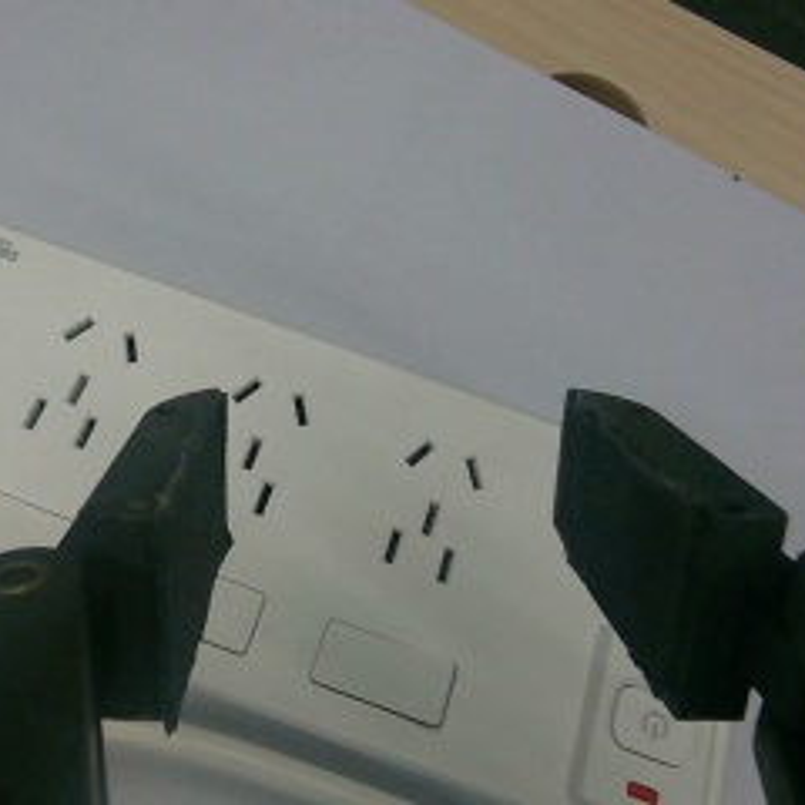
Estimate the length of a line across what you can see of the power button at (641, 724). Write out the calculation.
Real span ≈ 1.8 cm
Edge pixels: (614, 703), (686, 759)
Span in the image = √((686 − 614)² + (759 − 703)²) = 91 px
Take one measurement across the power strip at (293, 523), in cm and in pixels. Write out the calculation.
Real span ≈ 9.0 cm
Edge pixels: (221, 725), (353, 356)
Span in the image = √((353 − 221)² + (725 − 356)²) = 392 px
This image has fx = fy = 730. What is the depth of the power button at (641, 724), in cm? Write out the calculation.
Distance from the camera = focal length × real span ÷ span in the image = 730 × 1.8 ÷ 91 = 14.4 cm
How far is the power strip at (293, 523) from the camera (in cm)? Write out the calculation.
Distance from the camera = focal length × real span ÷ span in the image = 730 × 9.0 ÷ 392 = 16.8 cm
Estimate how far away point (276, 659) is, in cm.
15.5
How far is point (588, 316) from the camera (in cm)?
22.4
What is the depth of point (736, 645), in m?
0.073
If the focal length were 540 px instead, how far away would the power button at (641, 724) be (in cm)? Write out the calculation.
Distance from the camera = focal length × real span ÷ span in the image = 540 × 1.8 ÷ 91 = 10.7 cm
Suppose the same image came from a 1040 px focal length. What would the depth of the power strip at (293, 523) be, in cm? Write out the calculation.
Distance from the camera = focal length × real span ÷ span in the image = 1040 × 9.0 ÷ 392 = 23.9 cm
